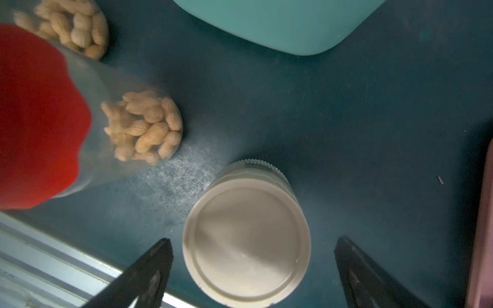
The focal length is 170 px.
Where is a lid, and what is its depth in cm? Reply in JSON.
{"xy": [247, 247], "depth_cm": 10.4}
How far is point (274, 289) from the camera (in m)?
0.105
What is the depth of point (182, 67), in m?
0.175
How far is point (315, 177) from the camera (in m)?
0.180
